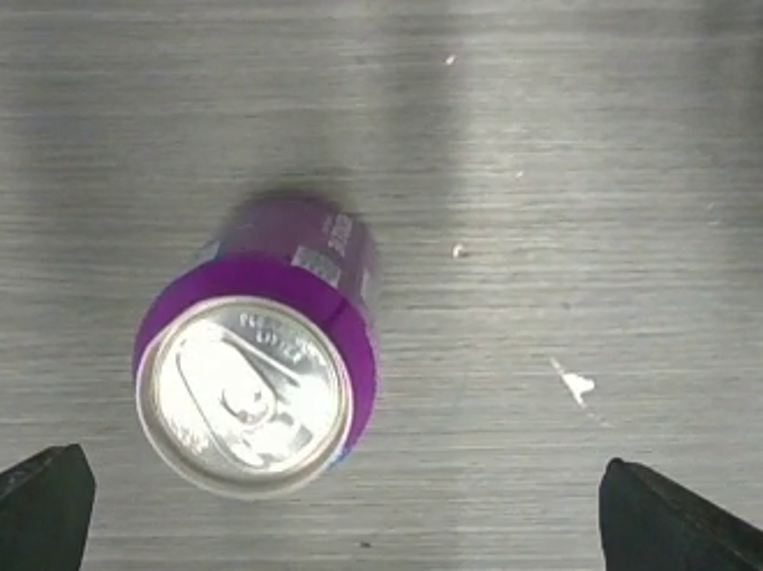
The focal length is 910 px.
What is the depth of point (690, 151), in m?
0.31
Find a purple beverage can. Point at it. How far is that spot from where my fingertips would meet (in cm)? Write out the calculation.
Where the fingertips would meet: at (342, 468), depth ≈ 14.9 cm
Purple beverage can: at (255, 350), depth ≈ 22.0 cm
Ahead = object depth − fingertip depth = 22.0 − 14.9 = 7.1 cm
Right of the fingertips ≈ -2.2 cm
Down from the fingertips ≈ -2.1 cm
Total distance = √(ahead² + right² + down²) = √(7.1² + (-2.2)² + (-2.1)²) = 7.7 cm
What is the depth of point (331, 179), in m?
0.32
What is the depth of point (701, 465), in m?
0.35
